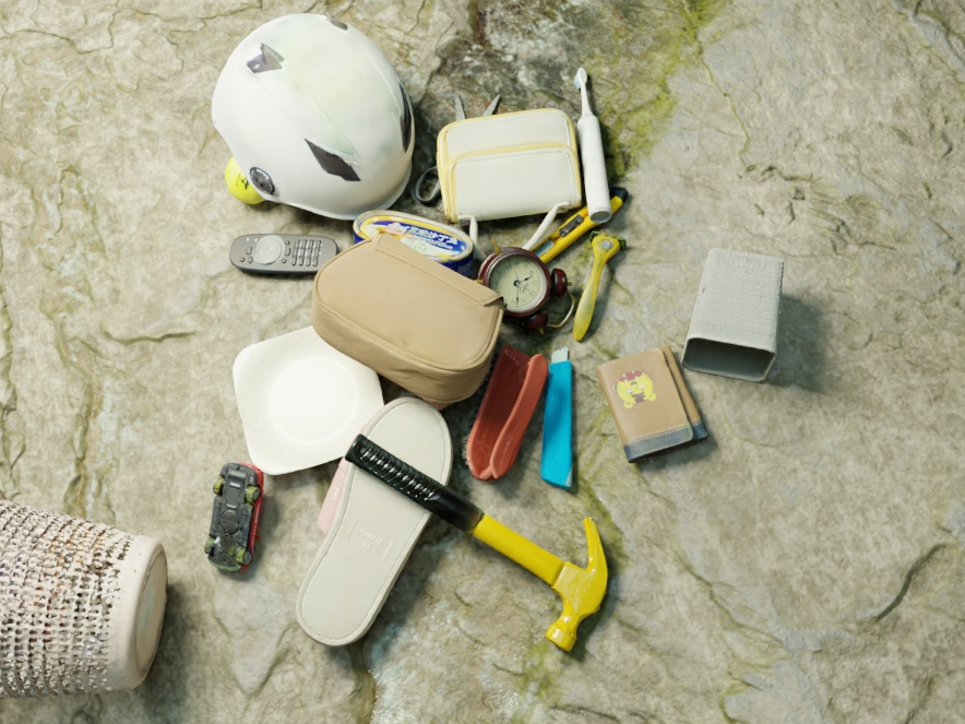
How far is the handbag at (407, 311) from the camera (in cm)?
106.9
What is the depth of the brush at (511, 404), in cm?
107.2
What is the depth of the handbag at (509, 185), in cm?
117.1
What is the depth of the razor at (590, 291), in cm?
114.0
